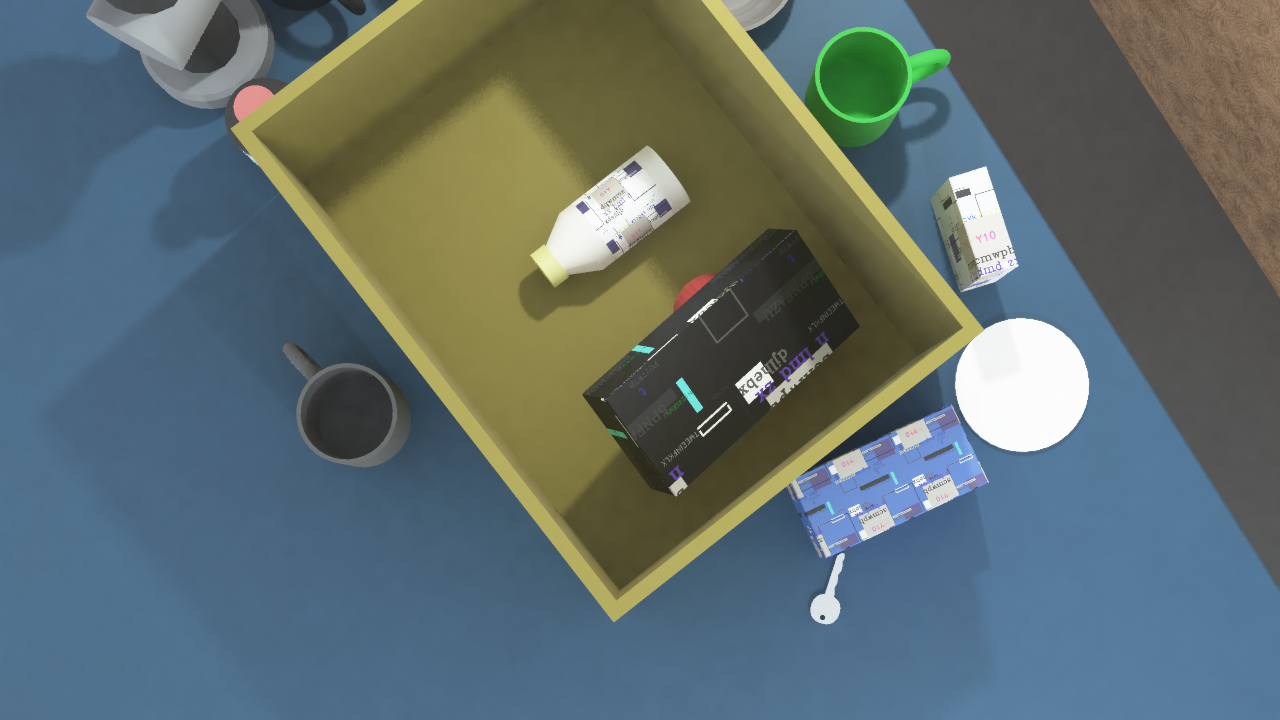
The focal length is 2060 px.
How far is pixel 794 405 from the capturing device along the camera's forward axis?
1526 mm

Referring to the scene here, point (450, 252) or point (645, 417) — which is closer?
point (645, 417)

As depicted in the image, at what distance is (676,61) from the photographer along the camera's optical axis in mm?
1547

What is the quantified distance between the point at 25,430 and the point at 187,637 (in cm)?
19.6

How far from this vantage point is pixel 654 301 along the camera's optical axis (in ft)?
5.029

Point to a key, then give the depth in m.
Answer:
[828,599], 1.514 m

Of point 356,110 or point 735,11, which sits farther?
point 735,11

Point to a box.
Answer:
(973, 229)

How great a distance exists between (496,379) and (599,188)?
0.162 metres

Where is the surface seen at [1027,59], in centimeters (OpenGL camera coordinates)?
(42.9, 33.2, -227.9)

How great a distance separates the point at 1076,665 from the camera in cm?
151.4

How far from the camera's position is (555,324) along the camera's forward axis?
1.531m

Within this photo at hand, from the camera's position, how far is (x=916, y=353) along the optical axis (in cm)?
152.6

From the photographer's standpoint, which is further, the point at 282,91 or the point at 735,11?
the point at 735,11

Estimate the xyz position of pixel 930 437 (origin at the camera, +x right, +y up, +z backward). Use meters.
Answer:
(0.206, -0.055, -1.462)

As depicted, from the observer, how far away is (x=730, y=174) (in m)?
1.541

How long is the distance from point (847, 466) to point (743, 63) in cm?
30.2

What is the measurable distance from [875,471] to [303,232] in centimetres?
46.0

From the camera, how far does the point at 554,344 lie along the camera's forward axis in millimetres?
1530
